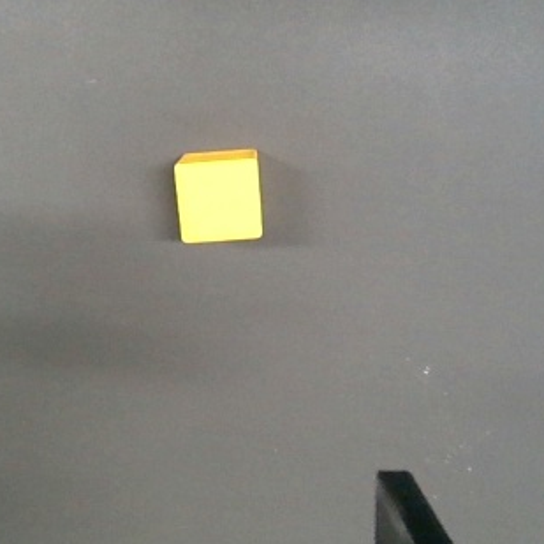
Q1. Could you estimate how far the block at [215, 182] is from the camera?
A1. 0.413 m

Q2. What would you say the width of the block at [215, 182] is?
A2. 0.050 m

